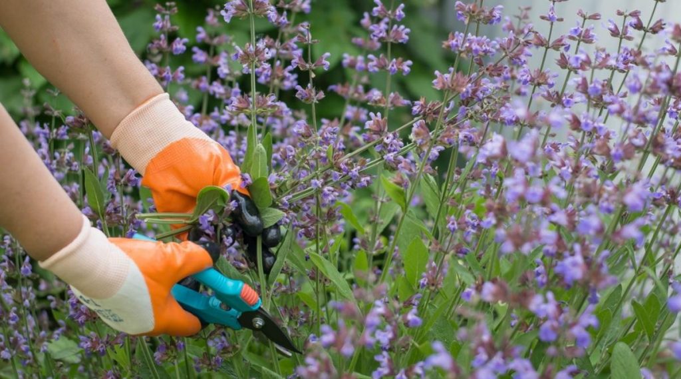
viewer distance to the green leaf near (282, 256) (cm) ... 127.1
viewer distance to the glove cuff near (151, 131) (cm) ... 134.4
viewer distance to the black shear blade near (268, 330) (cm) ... 125.7
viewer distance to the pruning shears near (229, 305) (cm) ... 123.7
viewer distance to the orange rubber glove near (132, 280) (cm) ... 120.0
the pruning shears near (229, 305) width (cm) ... 4.8
